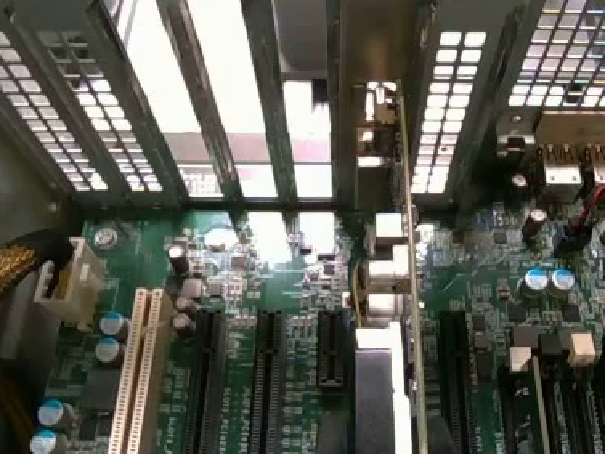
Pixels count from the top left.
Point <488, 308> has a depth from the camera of twenty-two centimetres.
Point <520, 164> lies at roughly twenty-three centimetres from the camera.
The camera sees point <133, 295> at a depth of twenty-three centimetres.
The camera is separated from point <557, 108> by twenty-one centimetres.
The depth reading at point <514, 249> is twenty-three centimetres.
